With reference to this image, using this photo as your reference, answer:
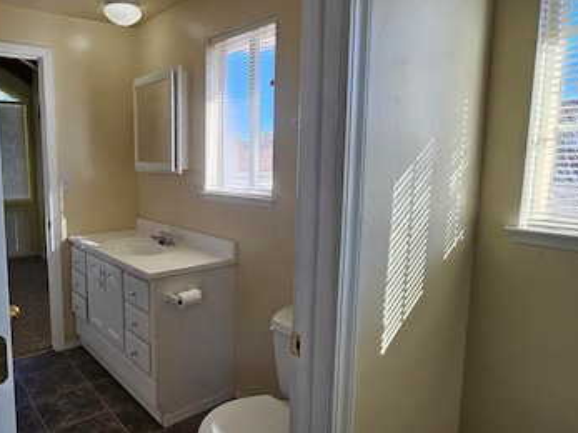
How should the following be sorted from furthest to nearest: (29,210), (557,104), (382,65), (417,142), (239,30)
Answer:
(29,210) > (239,30) > (557,104) > (417,142) > (382,65)

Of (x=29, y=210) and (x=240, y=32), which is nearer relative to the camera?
(x=240, y=32)

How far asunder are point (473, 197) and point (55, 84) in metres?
2.57

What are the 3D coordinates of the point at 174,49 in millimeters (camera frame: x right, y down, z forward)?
(-746, -1077, 2697)

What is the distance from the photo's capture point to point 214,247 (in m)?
2.54

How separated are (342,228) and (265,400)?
108 cm

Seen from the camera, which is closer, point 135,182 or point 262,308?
point 262,308

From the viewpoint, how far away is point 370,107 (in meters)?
1.06

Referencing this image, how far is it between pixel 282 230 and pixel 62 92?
6.05ft

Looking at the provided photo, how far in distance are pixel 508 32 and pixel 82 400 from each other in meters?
2.64

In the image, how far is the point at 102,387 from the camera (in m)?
2.52

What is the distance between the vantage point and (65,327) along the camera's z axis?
117 inches

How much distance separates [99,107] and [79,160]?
1.36 ft

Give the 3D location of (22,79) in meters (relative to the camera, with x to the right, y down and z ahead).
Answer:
(-3.35, -1.73, 4.97)

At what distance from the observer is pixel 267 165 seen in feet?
7.52

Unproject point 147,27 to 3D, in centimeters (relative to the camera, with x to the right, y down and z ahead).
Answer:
(-100, -133, 291)

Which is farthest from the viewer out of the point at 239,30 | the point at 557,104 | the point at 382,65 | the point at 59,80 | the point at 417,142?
the point at 59,80

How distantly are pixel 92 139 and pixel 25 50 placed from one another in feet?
2.30

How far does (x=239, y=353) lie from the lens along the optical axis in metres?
2.49

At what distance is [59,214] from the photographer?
9.22 feet

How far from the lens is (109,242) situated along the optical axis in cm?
279

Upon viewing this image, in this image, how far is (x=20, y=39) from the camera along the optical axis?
99.3 inches
